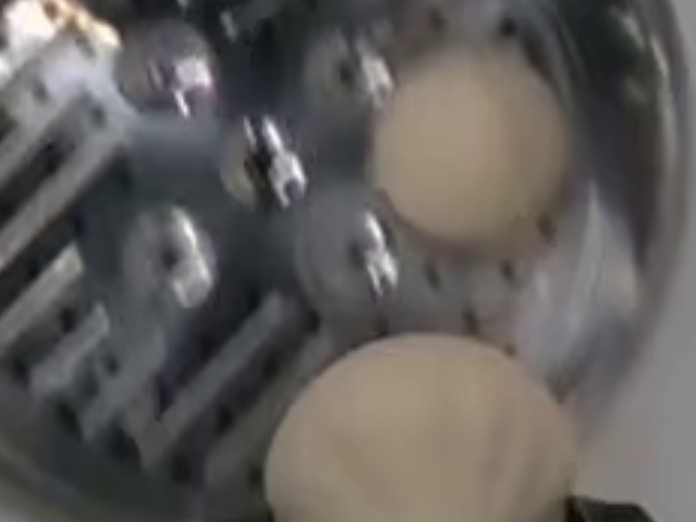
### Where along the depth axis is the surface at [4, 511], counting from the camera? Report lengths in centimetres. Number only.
30.2

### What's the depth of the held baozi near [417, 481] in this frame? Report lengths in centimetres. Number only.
22.1

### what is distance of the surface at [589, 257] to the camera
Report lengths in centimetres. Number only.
35.8

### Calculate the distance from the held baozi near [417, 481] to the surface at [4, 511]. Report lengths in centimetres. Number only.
14.8

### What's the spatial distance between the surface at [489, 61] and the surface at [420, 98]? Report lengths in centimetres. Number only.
3.0

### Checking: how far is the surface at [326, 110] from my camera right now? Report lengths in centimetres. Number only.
39.3

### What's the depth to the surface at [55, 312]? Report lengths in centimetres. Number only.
37.4

